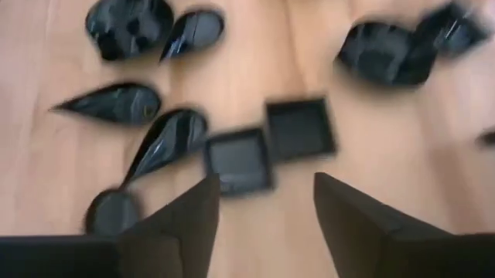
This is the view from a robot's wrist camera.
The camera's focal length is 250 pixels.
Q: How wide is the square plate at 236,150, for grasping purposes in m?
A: about 0.057 meters
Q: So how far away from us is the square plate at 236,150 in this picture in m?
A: about 0.234 meters
